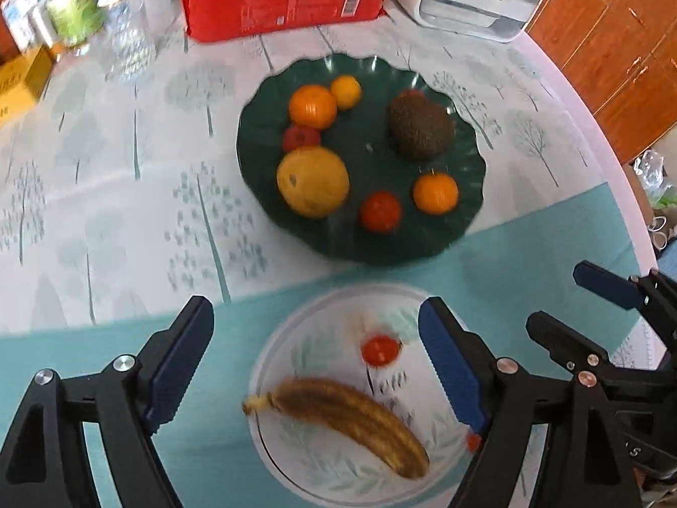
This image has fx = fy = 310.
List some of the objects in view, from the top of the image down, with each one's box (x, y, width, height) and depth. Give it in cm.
dark green plate: [237, 54, 249, 211]; 29.6 cm
yellow round fruit: [330, 75, 32, 36]; 28.7 cm
dark brown avocado: [387, 90, 67, 72]; 24.8 cm
red cherry tomato: [282, 126, 39, 28]; 26.0 cm
yellow round fruit: [276, 146, 73, 73]; 22.4 cm
red cherry tomato: [359, 191, 43, 43]; 24.2 cm
red cherry tomato: [361, 334, 40, 34]; 21.0 cm
brown banana: [242, 378, 188, 101]; 18.0 cm
red cherry tomato: [466, 432, 16, 21]; 18.9 cm

